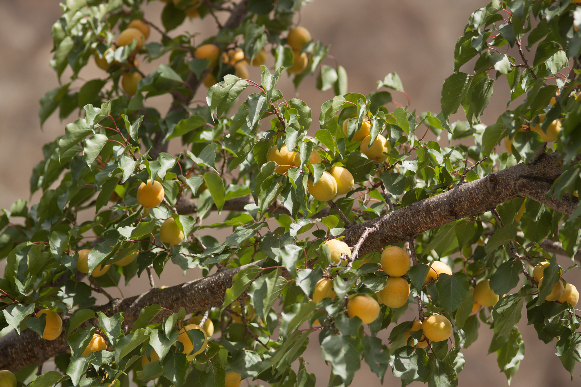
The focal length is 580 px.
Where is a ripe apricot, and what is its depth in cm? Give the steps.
Pixel: (188, 342)
Edge pixels: (188, 324), (191, 360)
Size in pixels = √((191 − 188)² + (360 − 324)²) = 36 px
Physical size ≈ 4.5 cm
Distance = focal length × physical size / size in pixels = 580 × 4.5 / 36 = 72.5 cm
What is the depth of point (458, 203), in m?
0.68
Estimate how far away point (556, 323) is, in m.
0.70
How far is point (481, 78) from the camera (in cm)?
67.1
